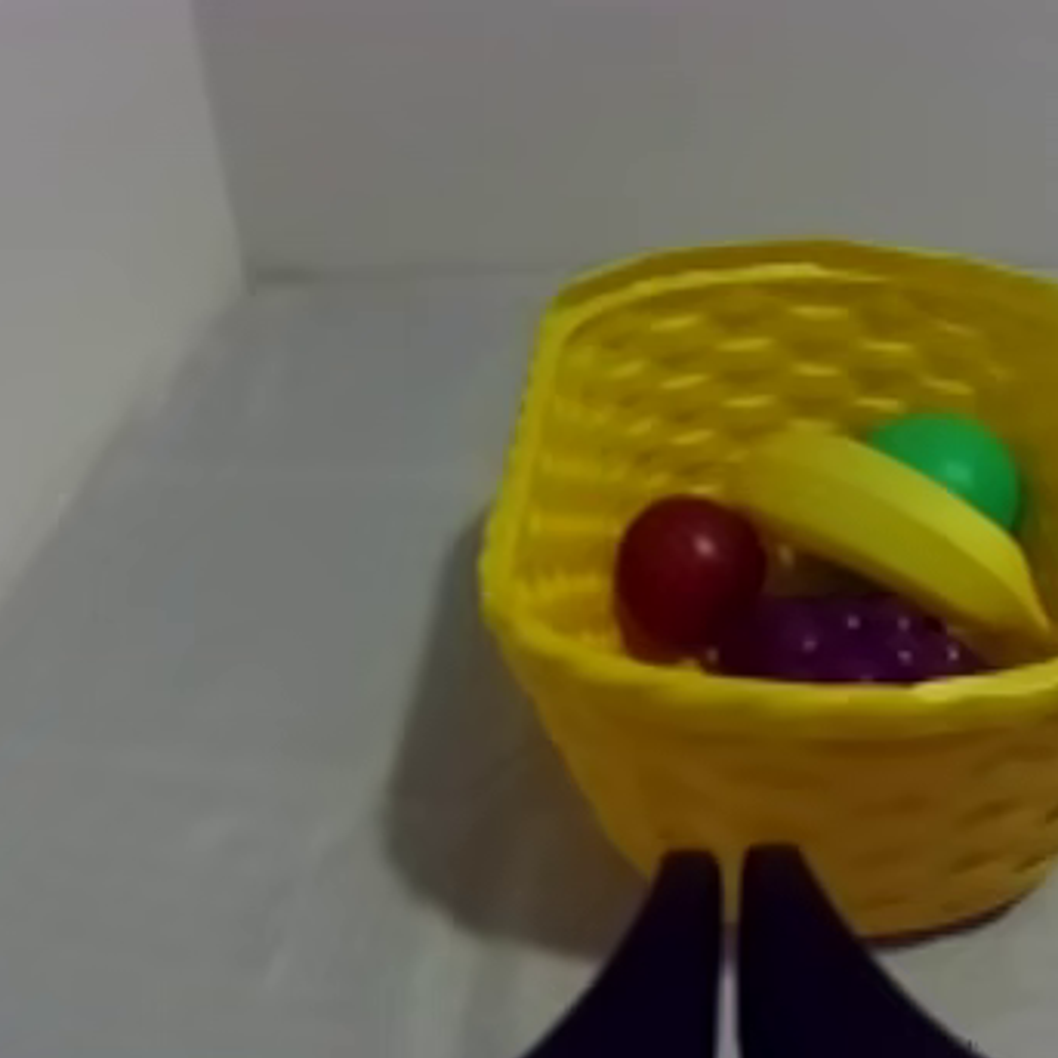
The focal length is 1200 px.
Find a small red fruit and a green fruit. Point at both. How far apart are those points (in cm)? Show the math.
Small red fruit: at (686, 566), depth ≈ 40.2 cm
Green fruit: at (945, 464), depth ≈ 39.7 cm
Difference across the image ≈ 9.4 cm
Depth difference = 40.2 - 39.7 = 0.5 cm
Total distance = √(difference across the image² + depth difference²) = √(9.4² + 0.5²) = 9.4 cm
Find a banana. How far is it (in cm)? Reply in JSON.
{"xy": [896, 525], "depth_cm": 37.0}
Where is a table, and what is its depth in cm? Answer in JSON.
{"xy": [128, 806], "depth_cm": 38.0}
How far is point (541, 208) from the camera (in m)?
0.688
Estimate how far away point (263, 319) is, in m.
0.687
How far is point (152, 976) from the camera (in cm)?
32.3
